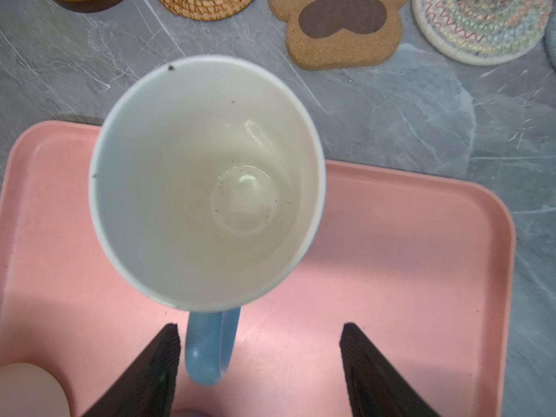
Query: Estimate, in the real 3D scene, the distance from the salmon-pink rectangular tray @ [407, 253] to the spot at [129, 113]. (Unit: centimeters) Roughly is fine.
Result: 19 centimeters.
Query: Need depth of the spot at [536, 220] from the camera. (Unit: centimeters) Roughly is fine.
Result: 19 centimeters.
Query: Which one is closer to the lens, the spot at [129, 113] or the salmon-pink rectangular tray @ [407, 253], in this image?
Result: The spot at [129, 113].
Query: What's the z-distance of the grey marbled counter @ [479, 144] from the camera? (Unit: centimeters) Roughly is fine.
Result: 19 centimeters.
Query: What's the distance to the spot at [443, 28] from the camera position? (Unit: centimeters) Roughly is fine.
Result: 19 centimeters.
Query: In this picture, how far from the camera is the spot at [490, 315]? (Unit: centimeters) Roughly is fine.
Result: 18 centimeters.
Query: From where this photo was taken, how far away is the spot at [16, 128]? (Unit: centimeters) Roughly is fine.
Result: 19 centimeters.
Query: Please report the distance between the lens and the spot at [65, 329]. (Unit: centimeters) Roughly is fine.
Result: 18 centimeters.
